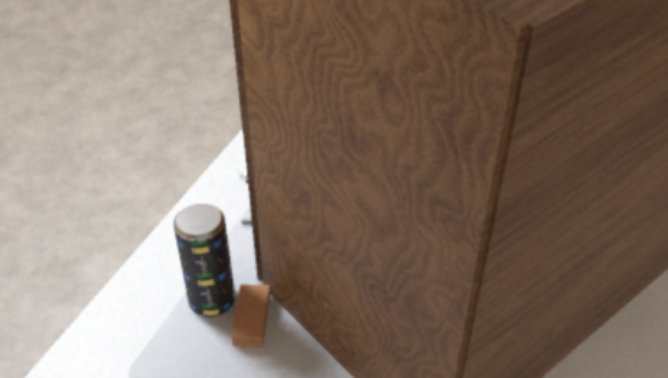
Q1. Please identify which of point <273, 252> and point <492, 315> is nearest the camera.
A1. point <492, 315>

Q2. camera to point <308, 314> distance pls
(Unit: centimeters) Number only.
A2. 87.1

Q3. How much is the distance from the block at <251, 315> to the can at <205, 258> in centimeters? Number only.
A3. 9.3

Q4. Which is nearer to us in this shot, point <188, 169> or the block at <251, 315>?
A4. block at <251, 315>

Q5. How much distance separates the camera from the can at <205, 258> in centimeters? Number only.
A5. 84.0

